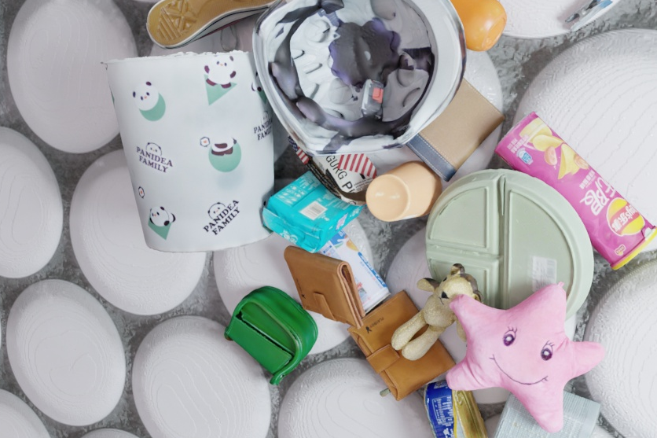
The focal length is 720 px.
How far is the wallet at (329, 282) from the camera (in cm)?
102.2
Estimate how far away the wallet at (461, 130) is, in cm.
94.4
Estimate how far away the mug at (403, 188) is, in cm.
94.2
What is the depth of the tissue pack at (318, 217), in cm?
99.1
